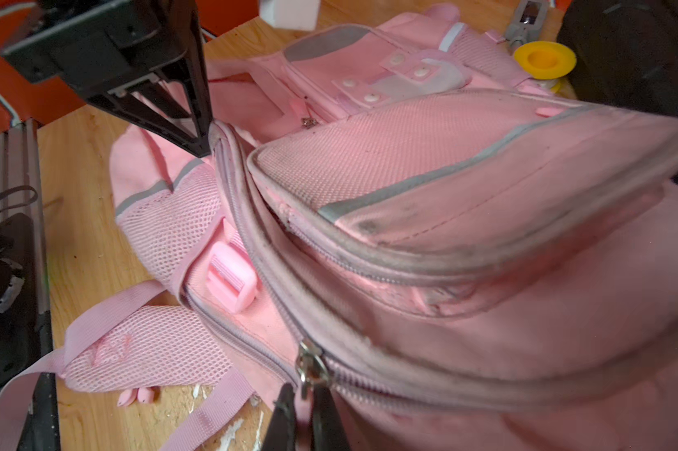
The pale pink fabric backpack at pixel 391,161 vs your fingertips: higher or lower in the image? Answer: Higher.
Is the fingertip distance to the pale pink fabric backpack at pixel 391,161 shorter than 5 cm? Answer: No.
